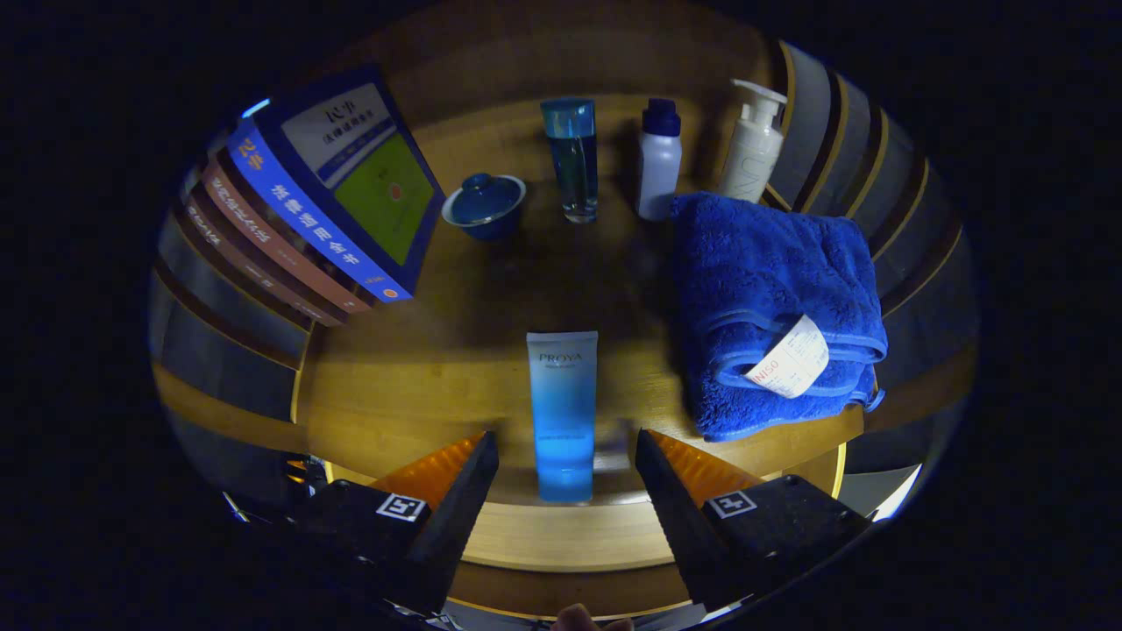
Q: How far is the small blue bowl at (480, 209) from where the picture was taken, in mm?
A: 215 mm
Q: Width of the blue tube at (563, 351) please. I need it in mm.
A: 36 mm
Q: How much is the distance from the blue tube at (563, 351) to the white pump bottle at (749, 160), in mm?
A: 227 mm
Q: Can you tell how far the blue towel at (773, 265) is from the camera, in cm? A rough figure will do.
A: 11 cm
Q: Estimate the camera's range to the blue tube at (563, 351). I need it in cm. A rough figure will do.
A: 18 cm
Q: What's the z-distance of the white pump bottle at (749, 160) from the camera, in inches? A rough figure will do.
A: 6 in
